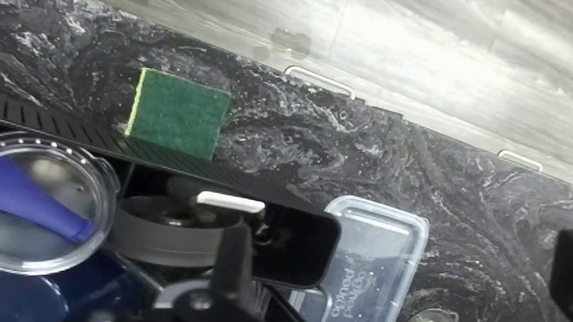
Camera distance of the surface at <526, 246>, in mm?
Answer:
Somewhere near 785 millimetres.
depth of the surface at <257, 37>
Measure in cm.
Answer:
It's roughly 150 centimetres from the lens.
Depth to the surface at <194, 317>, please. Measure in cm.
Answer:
Roughly 11 centimetres.
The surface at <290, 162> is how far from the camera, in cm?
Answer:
Close to 58 centimetres.
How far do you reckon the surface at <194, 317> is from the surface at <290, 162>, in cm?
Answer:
~47 centimetres
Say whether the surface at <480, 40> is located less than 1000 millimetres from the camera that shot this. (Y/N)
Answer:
N
